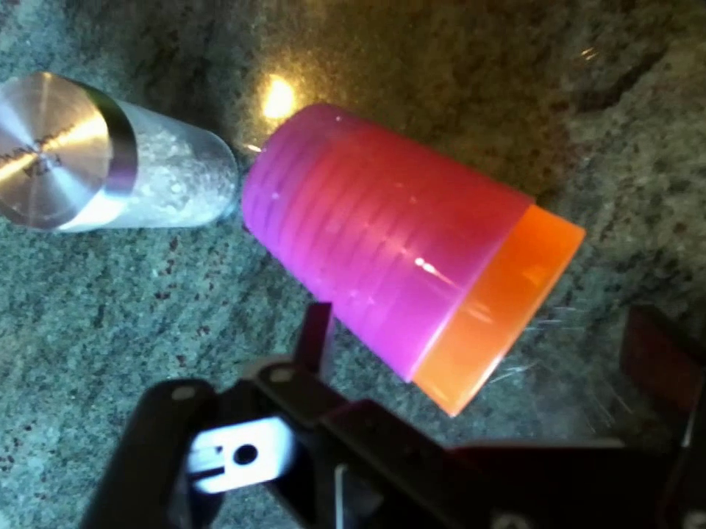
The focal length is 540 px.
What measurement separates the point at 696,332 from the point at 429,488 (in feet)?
0.598

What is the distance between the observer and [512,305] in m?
0.144

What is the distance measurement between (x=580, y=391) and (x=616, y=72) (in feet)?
0.420

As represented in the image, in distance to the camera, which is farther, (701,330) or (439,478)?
(701,330)

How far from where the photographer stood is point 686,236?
206mm

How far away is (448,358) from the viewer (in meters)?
0.151

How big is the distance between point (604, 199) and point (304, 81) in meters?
0.133

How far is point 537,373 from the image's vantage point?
0.221m

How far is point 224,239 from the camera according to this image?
24.3cm

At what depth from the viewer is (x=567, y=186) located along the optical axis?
21.3 cm

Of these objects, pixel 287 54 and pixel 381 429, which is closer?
pixel 381 429

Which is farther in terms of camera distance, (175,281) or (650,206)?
(175,281)

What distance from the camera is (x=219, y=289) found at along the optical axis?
0.806ft

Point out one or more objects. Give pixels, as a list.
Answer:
- purple cup [372,250]

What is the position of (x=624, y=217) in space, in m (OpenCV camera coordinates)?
(0.108, -0.019, 0.210)

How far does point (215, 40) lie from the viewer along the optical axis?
237 millimetres

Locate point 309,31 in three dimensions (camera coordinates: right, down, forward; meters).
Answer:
(-0.018, -0.098, 0.229)

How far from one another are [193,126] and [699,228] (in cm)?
20.3
